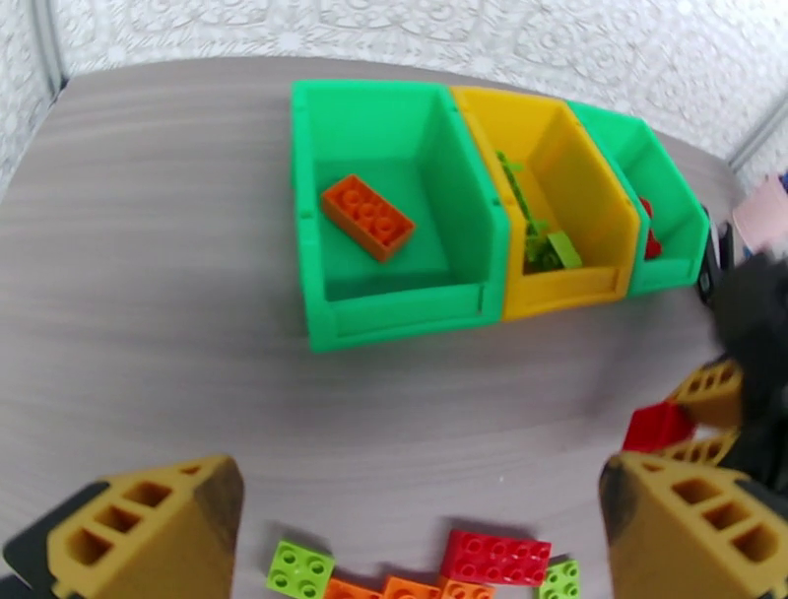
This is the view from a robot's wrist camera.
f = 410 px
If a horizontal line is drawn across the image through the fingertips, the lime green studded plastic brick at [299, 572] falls below it.
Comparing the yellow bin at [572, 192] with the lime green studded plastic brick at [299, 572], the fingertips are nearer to the lime green studded plastic brick.
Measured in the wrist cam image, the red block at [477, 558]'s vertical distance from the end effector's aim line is 148 mm down.
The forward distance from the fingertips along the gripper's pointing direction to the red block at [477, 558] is 44 mm.
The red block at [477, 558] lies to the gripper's right.
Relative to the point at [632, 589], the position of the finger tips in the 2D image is higher.
